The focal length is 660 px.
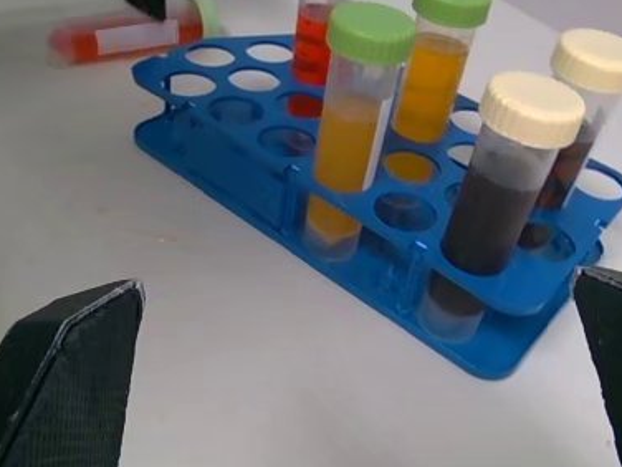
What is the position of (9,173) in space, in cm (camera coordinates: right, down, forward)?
(-15.6, -3.1, 33.6)

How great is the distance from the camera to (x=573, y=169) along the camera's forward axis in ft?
0.990

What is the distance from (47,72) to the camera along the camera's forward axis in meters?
0.414

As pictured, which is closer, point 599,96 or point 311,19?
point 599,96

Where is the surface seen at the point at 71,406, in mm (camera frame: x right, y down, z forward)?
(-27, 19, 71)

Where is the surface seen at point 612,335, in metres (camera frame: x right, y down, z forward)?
(0.042, 0.014, 0.090)

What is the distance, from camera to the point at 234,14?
1.688ft

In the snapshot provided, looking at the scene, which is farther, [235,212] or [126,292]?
[235,212]

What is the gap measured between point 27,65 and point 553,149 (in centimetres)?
33.3

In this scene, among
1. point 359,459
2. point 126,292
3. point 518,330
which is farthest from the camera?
point 518,330

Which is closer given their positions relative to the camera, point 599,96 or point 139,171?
point 599,96

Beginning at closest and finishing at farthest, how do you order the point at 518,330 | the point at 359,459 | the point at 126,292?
1. the point at 126,292
2. the point at 359,459
3. the point at 518,330

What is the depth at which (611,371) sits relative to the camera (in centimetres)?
9.0

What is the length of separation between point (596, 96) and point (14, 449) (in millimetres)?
272

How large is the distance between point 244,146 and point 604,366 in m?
0.239

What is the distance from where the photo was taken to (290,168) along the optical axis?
0.996ft

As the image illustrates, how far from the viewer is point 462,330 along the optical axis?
0.930ft

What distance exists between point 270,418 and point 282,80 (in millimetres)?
193

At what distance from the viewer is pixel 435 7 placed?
0.296m

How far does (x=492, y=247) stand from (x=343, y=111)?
0.083 meters

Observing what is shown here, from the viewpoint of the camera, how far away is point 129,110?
396mm

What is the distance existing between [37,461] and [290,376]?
0.205 metres

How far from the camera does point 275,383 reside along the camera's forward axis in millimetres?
260
